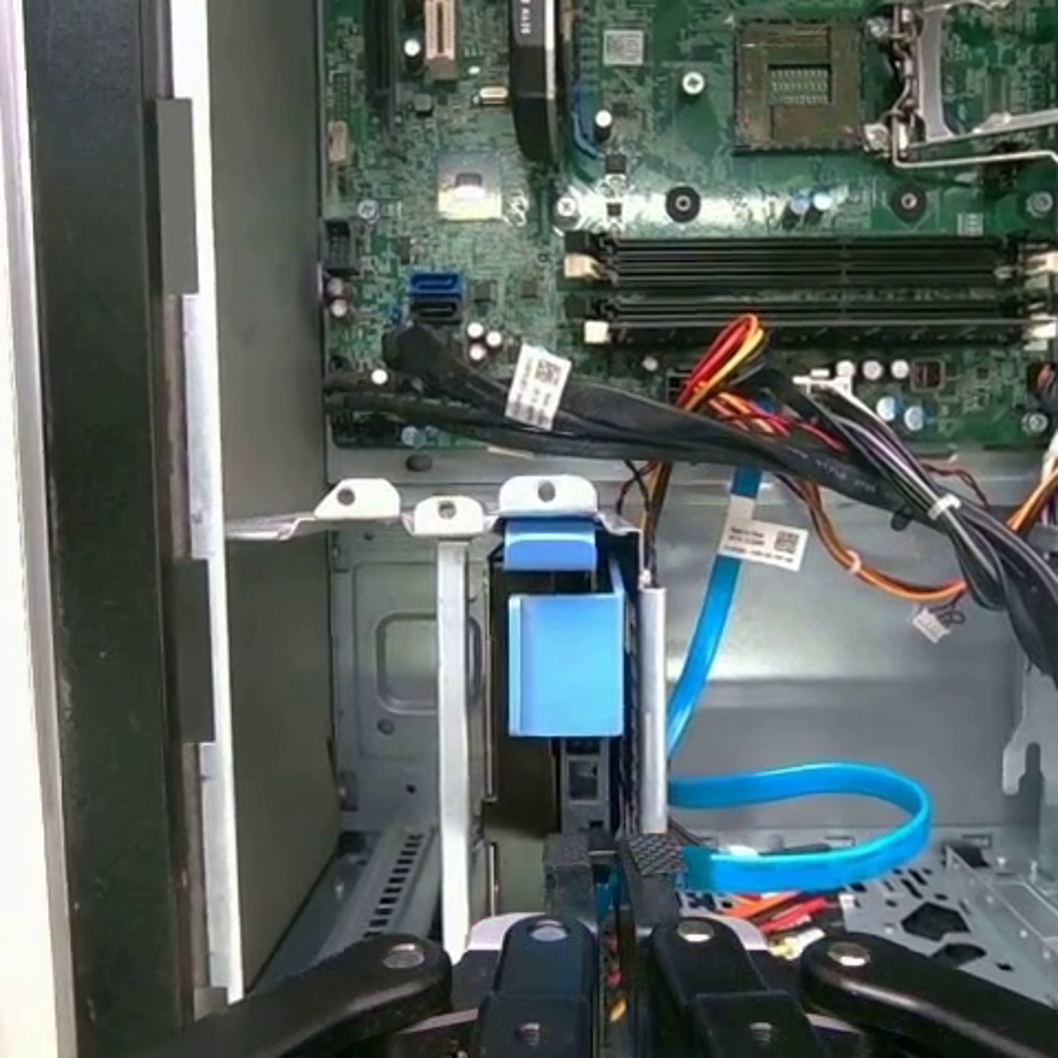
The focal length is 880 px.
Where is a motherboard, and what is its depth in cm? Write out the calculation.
Location: (591, 181)
Edge pixels: (320, 223), (1054, 223)
Apparent span = 1054 - 320 = 734 px
Actual span ≈ 24.2 cm
Distance from the camera = focal length · actual span / apparent span = 880 · 24.2 / 734 = 29.0 cm
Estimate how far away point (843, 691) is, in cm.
31.7
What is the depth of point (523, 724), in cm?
16.0
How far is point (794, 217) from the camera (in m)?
0.29
